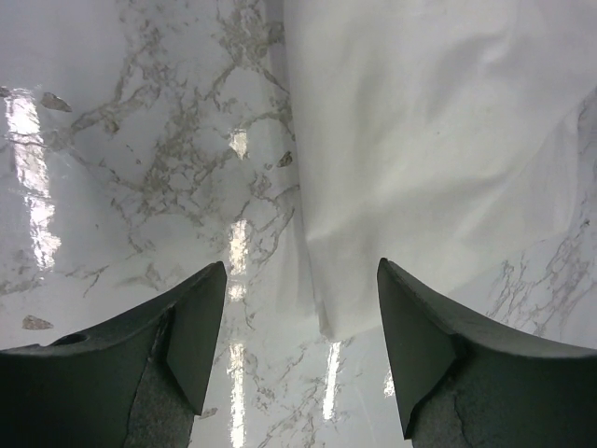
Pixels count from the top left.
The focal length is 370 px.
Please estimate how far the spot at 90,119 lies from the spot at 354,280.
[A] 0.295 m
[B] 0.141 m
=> B
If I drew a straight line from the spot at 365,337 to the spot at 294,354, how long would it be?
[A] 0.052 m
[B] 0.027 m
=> A
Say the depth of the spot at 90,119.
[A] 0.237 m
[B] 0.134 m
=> B
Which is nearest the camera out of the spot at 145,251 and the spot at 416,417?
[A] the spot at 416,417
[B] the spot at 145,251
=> A
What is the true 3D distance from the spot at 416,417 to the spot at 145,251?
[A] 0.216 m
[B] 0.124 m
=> B
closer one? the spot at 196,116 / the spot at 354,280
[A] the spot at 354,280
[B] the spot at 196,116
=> B
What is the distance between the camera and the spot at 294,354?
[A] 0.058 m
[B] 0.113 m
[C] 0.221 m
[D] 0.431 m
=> C
